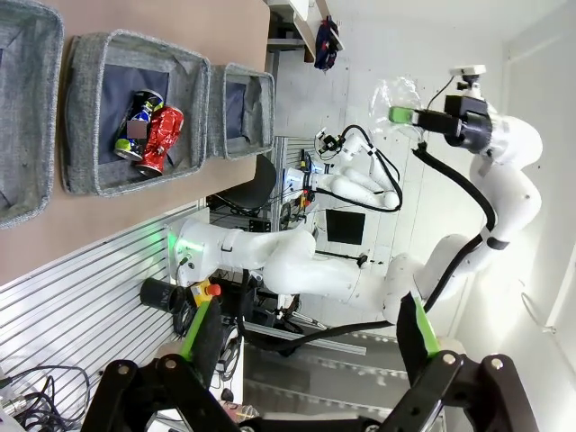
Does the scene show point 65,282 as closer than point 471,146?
No

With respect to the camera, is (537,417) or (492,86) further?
(492,86)

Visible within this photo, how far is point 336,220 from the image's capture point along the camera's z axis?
2992 millimetres

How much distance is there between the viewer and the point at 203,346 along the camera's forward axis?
11.6 cm

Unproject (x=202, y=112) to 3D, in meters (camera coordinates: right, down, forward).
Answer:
(-0.171, -0.207, 0.584)

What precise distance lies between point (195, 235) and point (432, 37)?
3289 mm

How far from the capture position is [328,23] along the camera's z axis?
235.2cm

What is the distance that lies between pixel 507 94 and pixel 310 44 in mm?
2197

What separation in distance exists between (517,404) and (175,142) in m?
0.642

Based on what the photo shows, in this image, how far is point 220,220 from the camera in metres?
2.288

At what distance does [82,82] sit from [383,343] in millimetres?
4231

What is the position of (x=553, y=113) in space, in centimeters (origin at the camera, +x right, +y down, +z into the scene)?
(201.1, -81.9, 182.5)

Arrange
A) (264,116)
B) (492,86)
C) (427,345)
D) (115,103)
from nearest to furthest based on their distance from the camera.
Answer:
(427,345)
(115,103)
(264,116)
(492,86)

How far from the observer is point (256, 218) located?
2094 millimetres

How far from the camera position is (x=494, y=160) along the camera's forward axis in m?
0.523

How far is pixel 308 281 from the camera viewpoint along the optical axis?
0.817 m

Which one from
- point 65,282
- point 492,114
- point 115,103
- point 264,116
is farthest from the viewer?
point 264,116

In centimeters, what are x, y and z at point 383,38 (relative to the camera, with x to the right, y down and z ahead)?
(98.9, -195.0, 302.2)

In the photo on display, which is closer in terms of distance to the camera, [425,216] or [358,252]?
[425,216]

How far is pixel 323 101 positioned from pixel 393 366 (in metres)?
3.167

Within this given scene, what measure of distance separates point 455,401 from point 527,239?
275.9cm

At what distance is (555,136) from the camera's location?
179.4 cm

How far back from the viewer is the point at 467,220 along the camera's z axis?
10.660 ft
